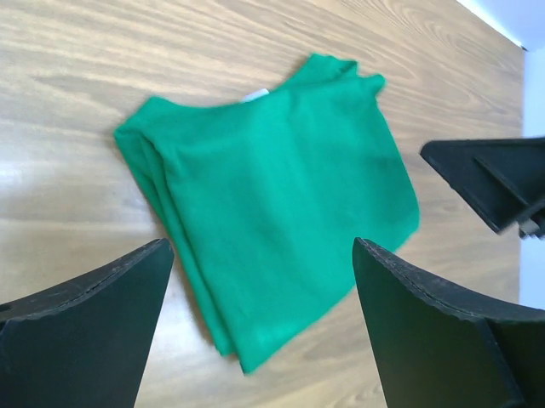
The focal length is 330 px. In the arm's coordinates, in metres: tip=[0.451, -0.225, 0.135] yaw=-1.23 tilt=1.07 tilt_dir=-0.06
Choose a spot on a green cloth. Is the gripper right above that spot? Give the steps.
Green cloth: pixel (264, 186)
Going straight down, the gripper lands at: (182, 239)
Error right in the picture ≈ 0.056 m
Error up in the picture ≈ 0.038 m
Picture right, in the arm's axes = (cos(yaw), sin(yaw)) = (cos(-1.23), sin(-1.23)) = (0.334, -0.942)
Picture up, in the arm's axes = (-sin(yaw), cos(yaw)) = (0.942, 0.334)
Move = error right · picture right + error up · picture up = 0.056 · (0.334, -0.942) + 0.038 · (0.942, 0.334) = (0.054, -0.040) m
New position = tip + move = (0.451, -0.225) + (0.054, -0.040) = (0.505, -0.265) m
Distance to move = √(0.054² + (-0.040)²) = 0.067 m
Lined up (within 0.02 m)? 0.067 ≥ 0.02, so no
